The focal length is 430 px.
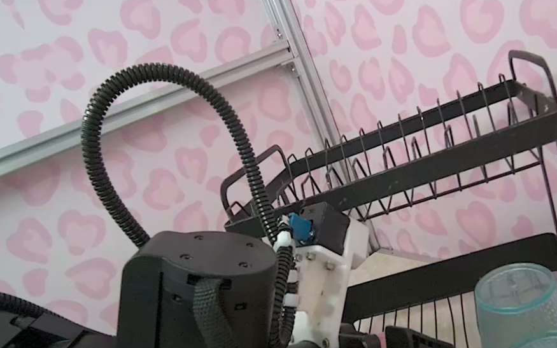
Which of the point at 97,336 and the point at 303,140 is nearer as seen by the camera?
the point at 97,336

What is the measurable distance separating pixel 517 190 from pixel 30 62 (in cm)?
69.0

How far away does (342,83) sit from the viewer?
2.523 ft

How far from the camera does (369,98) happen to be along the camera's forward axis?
720mm

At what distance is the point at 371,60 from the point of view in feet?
2.236

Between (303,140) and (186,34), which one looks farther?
(303,140)

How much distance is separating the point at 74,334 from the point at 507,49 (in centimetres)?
48.9

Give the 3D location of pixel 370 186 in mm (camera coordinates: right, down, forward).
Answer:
(68, 9, 305)

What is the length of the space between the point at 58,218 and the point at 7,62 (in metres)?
0.210

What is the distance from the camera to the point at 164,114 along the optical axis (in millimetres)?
745

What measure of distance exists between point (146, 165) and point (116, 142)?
0.053 m

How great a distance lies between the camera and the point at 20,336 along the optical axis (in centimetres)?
23.9

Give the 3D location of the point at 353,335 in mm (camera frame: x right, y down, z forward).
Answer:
(48, 95, 255)

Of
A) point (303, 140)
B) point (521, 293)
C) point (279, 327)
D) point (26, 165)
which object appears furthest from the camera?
point (303, 140)

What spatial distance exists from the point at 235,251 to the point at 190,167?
0.557 meters

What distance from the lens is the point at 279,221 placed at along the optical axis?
285 mm

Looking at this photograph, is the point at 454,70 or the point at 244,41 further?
the point at 244,41

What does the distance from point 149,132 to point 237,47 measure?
8.21 inches

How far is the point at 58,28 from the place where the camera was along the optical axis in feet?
2.286

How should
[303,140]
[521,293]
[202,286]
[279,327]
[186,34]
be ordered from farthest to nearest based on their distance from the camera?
[303,140]
[186,34]
[521,293]
[279,327]
[202,286]

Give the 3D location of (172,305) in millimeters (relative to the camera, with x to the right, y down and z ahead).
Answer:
(-47, 57, 199)

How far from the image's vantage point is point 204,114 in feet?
2.526

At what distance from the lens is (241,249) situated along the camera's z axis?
22.3 centimetres
